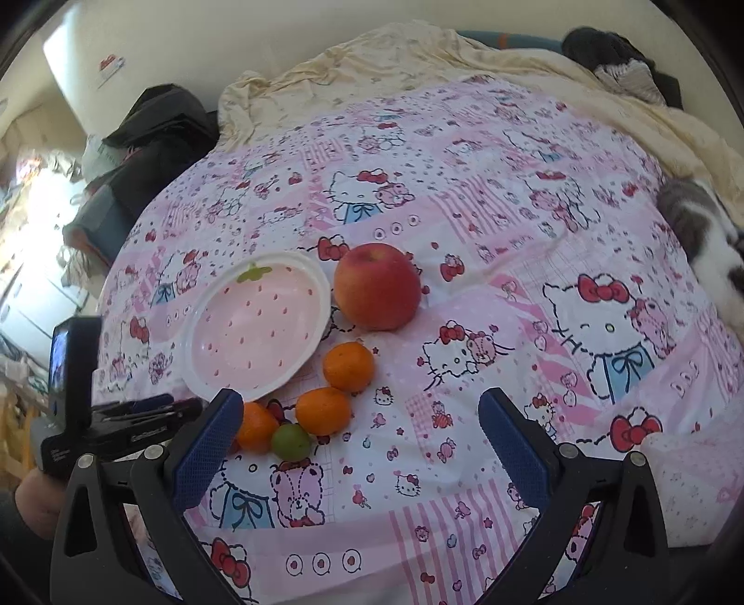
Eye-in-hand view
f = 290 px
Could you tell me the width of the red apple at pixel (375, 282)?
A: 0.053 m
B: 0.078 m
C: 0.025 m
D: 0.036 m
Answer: B: 0.078 m
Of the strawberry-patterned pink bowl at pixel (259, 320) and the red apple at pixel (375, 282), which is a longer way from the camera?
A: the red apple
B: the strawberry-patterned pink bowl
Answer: B: the strawberry-patterned pink bowl
